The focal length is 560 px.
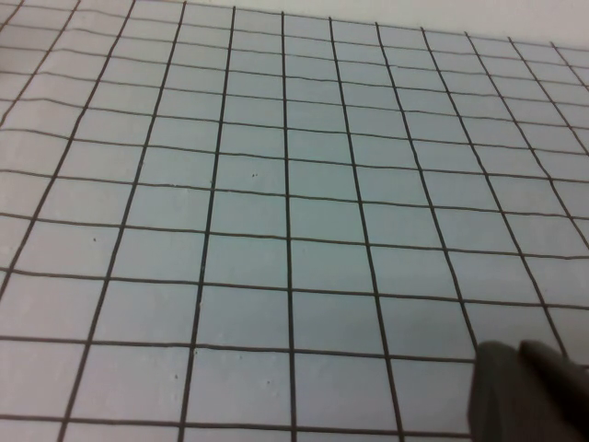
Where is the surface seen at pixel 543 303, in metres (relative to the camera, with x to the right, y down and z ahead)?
(0.155, 0.044, 0.348)

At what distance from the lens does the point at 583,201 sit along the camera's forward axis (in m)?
0.429

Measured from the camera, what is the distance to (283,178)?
397mm

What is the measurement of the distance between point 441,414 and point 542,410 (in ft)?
0.687

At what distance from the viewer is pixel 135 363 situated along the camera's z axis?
0.279 m

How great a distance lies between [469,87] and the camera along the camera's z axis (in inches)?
20.89

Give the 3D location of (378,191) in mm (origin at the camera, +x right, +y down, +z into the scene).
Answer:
(62, -30, 403)

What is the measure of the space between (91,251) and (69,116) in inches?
5.39

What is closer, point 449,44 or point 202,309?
point 202,309

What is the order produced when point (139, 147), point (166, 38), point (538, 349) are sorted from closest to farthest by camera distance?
1. point (538, 349)
2. point (139, 147)
3. point (166, 38)

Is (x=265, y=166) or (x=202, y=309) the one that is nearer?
(x=202, y=309)

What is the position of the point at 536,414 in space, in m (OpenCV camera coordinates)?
(0.037, 0.028, 0.085)

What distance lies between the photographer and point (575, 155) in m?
0.473

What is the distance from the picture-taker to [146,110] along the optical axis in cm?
43.0

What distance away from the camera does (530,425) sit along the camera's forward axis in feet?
0.271

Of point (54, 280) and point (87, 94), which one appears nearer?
point (54, 280)

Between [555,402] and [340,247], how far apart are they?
268mm

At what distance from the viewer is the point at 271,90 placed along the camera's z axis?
1.564ft

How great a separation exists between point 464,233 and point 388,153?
93 mm

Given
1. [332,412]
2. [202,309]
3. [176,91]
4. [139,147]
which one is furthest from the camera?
[176,91]

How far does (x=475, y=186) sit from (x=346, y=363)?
0.646 ft

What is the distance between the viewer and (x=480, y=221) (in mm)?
395

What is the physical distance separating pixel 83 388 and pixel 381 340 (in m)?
0.155
